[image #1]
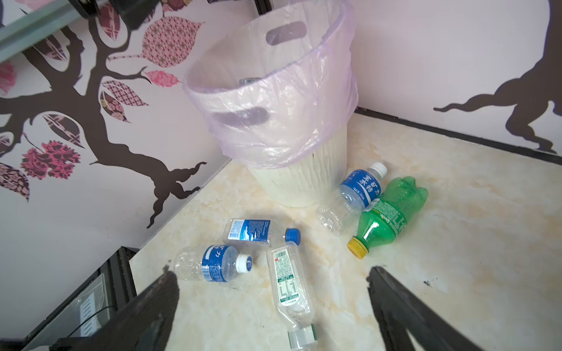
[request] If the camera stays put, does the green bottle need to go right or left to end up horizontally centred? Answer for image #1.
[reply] Left
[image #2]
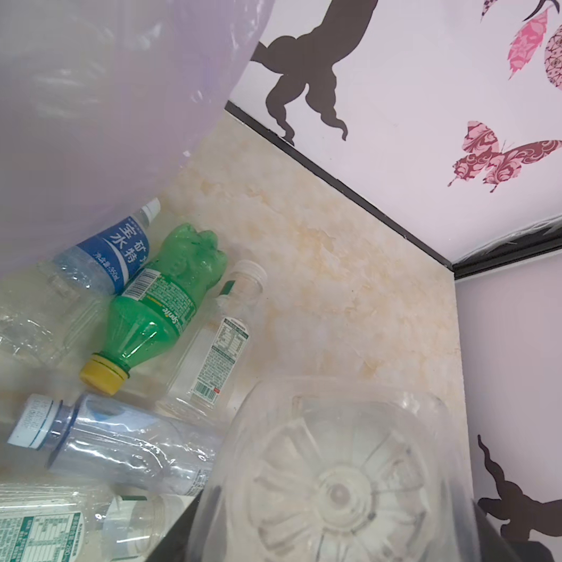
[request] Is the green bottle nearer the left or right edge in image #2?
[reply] Left
